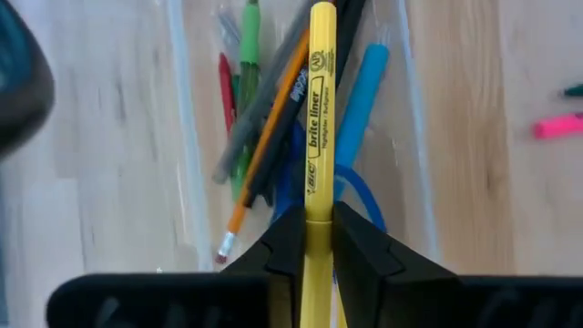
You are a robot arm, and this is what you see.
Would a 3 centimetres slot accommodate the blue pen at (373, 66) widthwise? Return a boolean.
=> True
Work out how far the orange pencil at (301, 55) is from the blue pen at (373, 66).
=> Approx. 4.1 centimetres
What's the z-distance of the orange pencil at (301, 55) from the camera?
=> Approx. 16.7 centimetres
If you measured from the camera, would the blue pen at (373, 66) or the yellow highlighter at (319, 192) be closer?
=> The yellow highlighter
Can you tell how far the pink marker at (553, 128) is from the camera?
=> Approx. 14.7 centimetres
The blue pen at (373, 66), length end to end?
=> Approx. 7.1 centimetres
